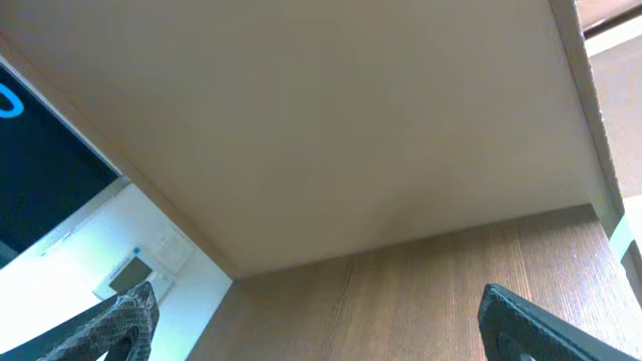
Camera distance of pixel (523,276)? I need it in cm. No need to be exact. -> 42 cm
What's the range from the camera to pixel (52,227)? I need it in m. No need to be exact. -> 0.68 m
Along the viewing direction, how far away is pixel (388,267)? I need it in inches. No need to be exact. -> 23 in
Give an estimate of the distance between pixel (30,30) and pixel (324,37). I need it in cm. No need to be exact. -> 61 cm
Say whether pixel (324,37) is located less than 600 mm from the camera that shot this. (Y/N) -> Y
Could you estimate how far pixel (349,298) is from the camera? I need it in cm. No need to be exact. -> 58 cm
